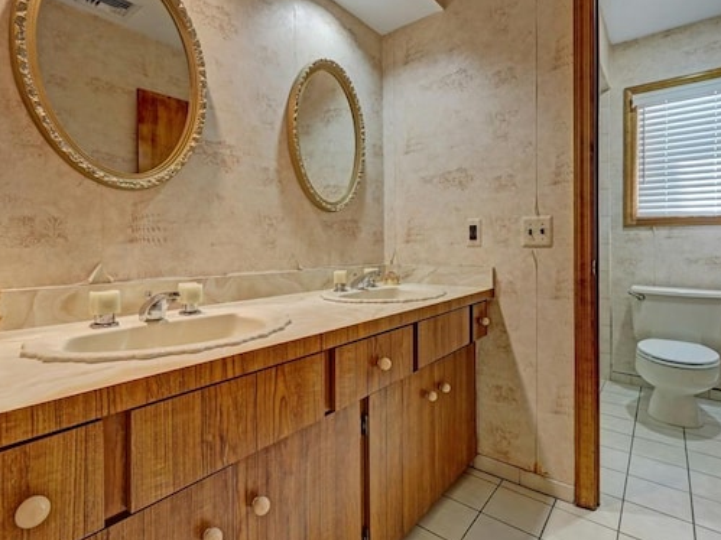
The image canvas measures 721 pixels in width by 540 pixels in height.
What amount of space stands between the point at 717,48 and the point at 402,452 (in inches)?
123

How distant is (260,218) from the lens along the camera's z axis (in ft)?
4.78

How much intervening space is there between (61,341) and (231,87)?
976 millimetres

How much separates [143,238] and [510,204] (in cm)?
141

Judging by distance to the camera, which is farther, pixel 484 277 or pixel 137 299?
pixel 484 277

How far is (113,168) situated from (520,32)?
1635 millimetres

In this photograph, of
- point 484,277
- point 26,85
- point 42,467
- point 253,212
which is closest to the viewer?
point 42,467

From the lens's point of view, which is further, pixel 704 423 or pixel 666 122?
pixel 666 122

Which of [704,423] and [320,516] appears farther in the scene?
[704,423]

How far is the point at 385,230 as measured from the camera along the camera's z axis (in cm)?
206

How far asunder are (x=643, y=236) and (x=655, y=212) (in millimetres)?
171

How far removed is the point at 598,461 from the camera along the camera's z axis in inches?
60.6

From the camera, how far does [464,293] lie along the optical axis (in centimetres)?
153

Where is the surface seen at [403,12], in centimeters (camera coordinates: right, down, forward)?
(21, -126, 182)

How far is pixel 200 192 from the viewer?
127 cm

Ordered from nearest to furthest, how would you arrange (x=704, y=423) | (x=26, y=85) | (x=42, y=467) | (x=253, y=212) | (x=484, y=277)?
(x=42, y=467) < (x=26, y=85) < (x=253, y=212) < (x=484, y=277) < (x=704, y=423)

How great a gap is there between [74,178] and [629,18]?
3.17 m

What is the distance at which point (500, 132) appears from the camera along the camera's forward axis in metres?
1.66

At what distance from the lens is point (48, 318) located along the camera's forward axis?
966mm

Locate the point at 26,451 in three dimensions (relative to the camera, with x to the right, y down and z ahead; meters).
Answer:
(-0.42, 0.23, 0.49)

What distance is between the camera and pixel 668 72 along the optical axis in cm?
255

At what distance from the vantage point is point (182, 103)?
3.96 ft

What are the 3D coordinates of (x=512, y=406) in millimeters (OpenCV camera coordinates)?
(656, 589, 1692)
